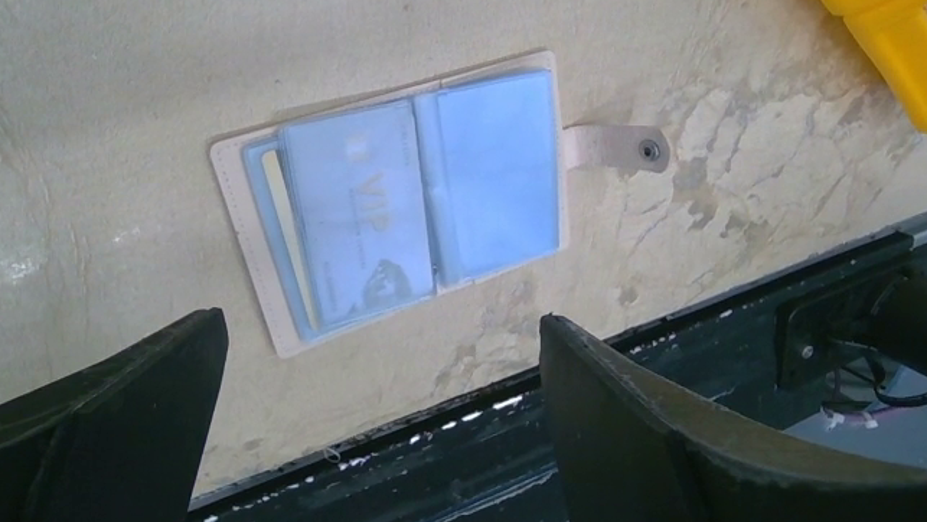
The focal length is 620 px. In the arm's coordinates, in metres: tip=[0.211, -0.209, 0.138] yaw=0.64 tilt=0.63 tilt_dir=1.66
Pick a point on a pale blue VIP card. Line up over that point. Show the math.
Pale blue VIP card: at (351, 152)
Spot straight below the gripper: (286, 194)
Offset right in the picture ≈ 0.027 m
Offset up in the picture ≈ 0.016 m
Picture right, in the arm's axes = (cos(yaw), sin(yaw)) = (cos(0.64), sin(0.64)) = (0.802, 0.597)
Picture up, in the arm's axes = (-sin(yaw), cos(yaw)) = (-0.597, 0.802)
Move = offset right × picture right + offset up × picture up = 0.027 × (0.802, 0.597) + 0.016 × (-0.597, 0.802) = (0.012, 0.029) m
Goal = tip + move = (0.211, -0.209) + (0.012, 0.029) = (0.223, -0.180) m
Distance to move = √(0.012² + 0.029²) = 0.031 m
Lined up to begin with (within 0.02 m)? 0.031 ≥ 0.02, so no
